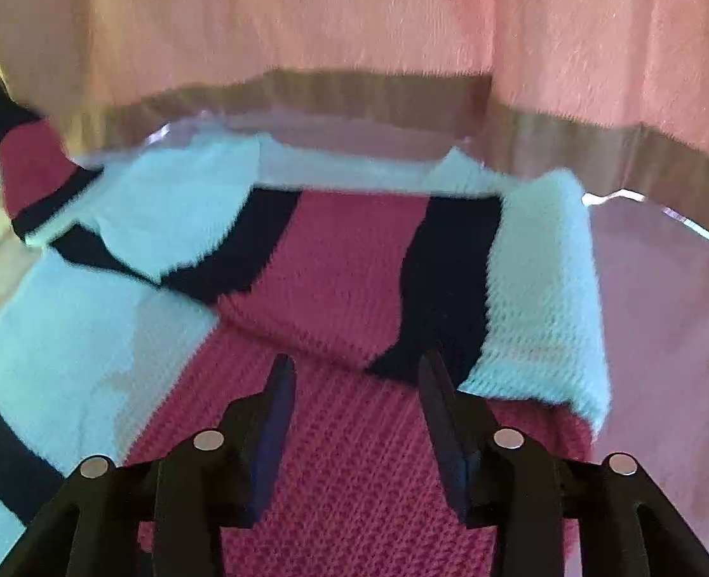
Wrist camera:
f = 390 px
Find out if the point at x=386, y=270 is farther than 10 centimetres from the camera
yes
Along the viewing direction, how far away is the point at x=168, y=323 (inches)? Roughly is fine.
8 inches
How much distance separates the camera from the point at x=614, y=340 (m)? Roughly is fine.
0.19 metres
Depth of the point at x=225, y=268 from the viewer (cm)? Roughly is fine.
25 centimetres
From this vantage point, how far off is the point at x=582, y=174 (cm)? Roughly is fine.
28 centimetres
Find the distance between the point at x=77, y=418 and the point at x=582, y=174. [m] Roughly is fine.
0.40 metres
